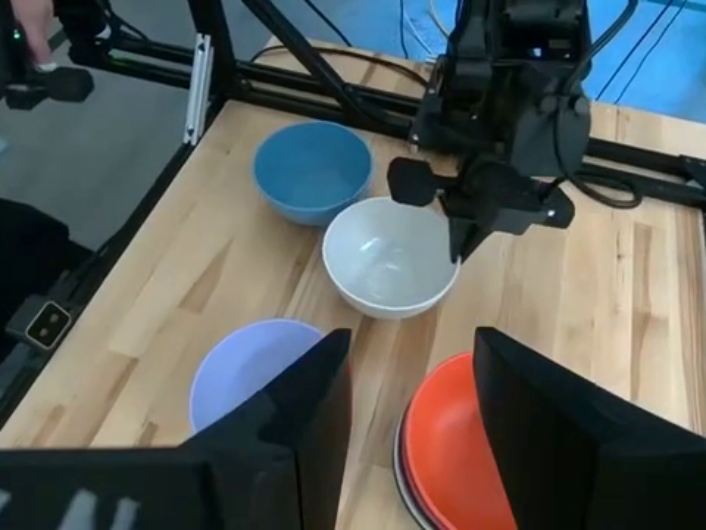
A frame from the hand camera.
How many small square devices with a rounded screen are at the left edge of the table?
Just one
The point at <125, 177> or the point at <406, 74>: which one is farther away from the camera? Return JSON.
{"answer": "point at <125, 177>"}
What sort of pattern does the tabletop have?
It has a wood grain made up of light and darker brown strips.
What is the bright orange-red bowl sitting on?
It is sitting on top of other dishes in a stack.
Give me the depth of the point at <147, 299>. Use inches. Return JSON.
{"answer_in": 22.8}
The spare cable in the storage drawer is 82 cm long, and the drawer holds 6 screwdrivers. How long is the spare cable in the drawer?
82 cm
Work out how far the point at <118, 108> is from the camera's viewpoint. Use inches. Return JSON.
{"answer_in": 80.6}
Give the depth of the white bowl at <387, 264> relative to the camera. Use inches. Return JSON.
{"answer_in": 23.0}
